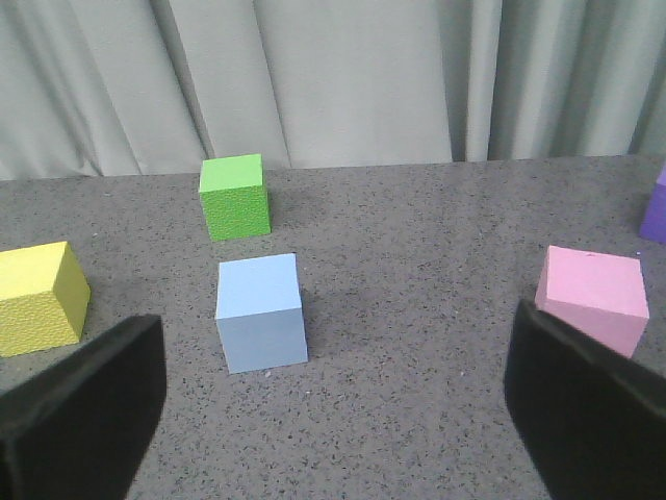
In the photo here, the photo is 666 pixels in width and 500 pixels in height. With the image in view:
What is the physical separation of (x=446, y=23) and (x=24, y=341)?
492mm

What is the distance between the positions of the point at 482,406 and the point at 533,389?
286 mm

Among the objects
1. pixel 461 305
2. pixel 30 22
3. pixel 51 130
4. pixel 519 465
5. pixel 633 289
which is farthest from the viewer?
pixel 51 130

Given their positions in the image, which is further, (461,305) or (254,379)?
(461,305)

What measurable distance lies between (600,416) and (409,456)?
0.280m

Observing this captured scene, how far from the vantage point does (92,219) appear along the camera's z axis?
564mm

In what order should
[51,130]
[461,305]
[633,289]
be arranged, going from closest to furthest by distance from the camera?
[633,289]
[461,305]
[51,130]

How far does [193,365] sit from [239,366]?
4.1 cm

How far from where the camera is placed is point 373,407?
0.357 meters

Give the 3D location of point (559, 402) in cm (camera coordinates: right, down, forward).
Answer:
(3.7, 2.9, 8.4)

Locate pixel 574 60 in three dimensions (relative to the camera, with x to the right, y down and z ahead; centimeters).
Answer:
(27.4, -18.8, 58.4)

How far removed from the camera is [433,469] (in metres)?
0.321

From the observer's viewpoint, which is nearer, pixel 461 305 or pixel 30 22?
pixel 461 305

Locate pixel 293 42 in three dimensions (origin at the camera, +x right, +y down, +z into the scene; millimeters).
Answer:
(-43, -198, 550)

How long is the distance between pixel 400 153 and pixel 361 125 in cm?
5.8

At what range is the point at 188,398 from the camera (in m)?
0.373

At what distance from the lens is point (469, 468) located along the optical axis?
320 mm

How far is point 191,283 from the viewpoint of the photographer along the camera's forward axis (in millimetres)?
470

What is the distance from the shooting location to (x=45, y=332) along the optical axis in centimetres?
40.6

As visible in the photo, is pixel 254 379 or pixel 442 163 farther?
pixel 442 163

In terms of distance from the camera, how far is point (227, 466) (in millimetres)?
331

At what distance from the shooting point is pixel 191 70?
536mm
